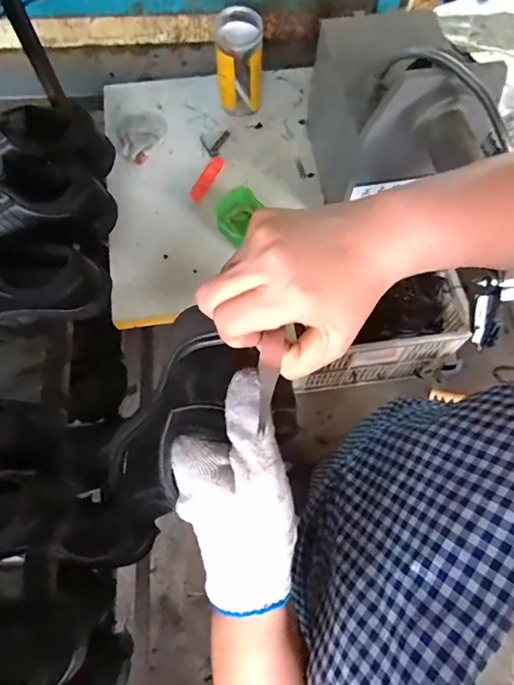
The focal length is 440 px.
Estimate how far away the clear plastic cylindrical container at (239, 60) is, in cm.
83.6
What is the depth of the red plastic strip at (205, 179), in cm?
85.0
